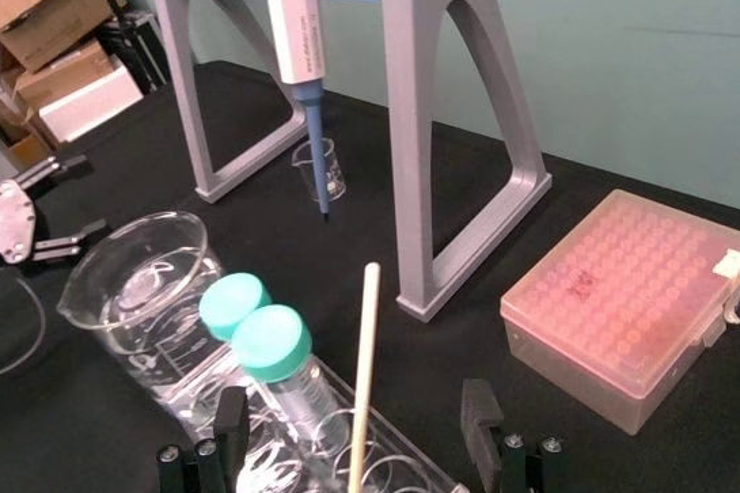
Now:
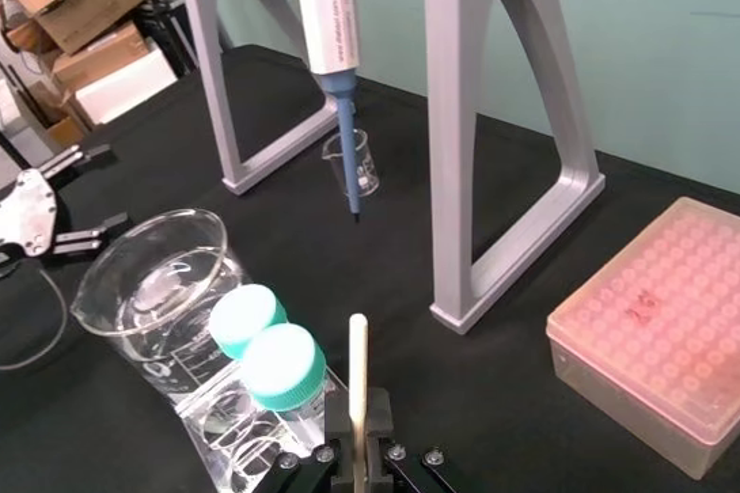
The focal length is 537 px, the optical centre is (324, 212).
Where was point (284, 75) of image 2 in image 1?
[252, 89]
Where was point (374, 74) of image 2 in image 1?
[338, 87]
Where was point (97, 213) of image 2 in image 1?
[72, 223]
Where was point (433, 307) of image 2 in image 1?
[400, 298]
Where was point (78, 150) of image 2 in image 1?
[54, 161]
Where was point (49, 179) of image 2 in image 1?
[26, 190]
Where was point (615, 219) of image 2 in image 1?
[561, 213]
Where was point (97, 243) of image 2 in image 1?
[76, 249]
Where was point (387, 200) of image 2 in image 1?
[354, 203]
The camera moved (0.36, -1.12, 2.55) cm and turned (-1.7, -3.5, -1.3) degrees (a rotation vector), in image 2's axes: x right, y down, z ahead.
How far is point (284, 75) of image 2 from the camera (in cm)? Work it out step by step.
Same point in image 1: (252, 89)
Lens distortion: small
Without the rotation = (252, 89) rotated by (1.7, 3.5, 1.3) degrees = (288, 72)
Disparity in x = 288 − 284 = 4 px, too small to triangulate
Depth by eye ≈ 72.9 cm
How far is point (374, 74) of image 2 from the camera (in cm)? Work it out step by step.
Same point in image 1: (338, 87)
Lens distortion: small
Without the rotation = (338, 87) rotated by (1.7, 3.5, 1.3) degrees = (374, 70)
Disparity in y = 70 − 74 = -4 px, too small to triangulate
Depth by eye ≈ 114.5 cm
